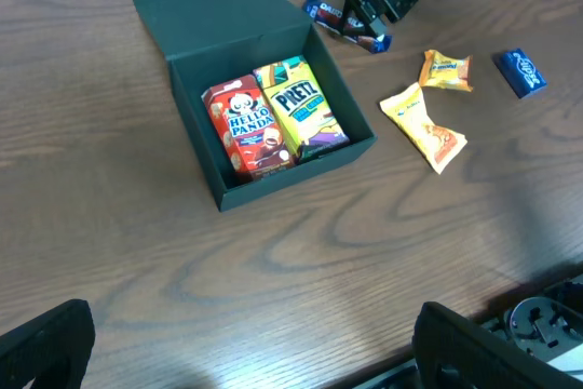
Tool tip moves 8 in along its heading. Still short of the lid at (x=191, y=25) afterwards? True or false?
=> true
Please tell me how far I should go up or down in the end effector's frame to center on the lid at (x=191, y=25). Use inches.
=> up: 2.7 in
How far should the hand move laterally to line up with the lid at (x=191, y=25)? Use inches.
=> left: 3.1 in
